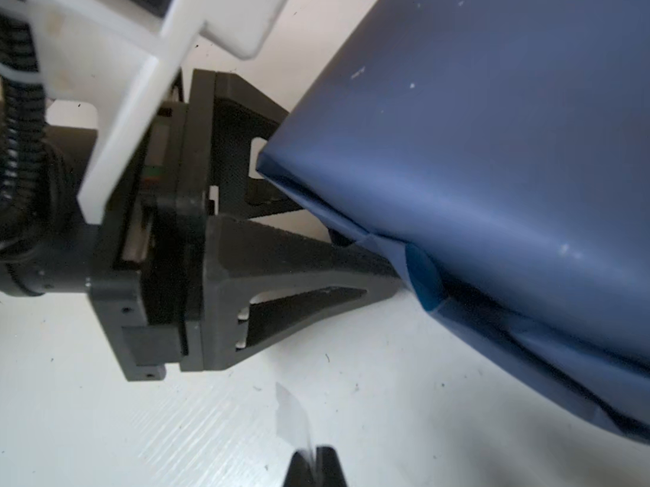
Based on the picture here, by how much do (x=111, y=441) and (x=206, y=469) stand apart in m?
0.068

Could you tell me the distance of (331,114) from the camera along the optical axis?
127mm

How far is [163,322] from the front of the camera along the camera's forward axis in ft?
0.386

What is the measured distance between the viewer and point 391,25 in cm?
13.2

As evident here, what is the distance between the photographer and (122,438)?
204 mm

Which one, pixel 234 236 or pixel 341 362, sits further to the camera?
pixel 341 362

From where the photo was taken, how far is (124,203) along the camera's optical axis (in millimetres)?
114

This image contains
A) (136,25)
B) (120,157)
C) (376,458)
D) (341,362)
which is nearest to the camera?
(136,25)

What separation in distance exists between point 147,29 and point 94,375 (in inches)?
8.58

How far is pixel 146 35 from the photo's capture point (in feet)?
0.274

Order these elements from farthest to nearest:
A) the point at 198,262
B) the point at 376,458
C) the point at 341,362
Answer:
the point at 341,362
the point at 376,458
the point at 198,262

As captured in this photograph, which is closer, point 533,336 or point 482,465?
point 533,336

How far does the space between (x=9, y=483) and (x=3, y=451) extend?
0.93 inches

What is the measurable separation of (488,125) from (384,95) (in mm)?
33

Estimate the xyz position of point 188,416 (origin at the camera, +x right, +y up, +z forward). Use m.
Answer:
(-0.067, -0.080, 0.193)

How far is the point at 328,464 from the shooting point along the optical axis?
0.277 ft

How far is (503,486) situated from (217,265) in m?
0.112

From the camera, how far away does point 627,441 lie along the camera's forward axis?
121 millimetres

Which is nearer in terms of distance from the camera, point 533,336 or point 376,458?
point 533,336

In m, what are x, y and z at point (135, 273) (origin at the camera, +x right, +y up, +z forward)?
(-0.051, -0.008, 0.104)

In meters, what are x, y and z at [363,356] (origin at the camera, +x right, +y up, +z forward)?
(0.016, -0.045, 0.168)

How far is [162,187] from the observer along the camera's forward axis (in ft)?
0.389

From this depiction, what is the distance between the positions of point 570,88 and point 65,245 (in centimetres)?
14.6
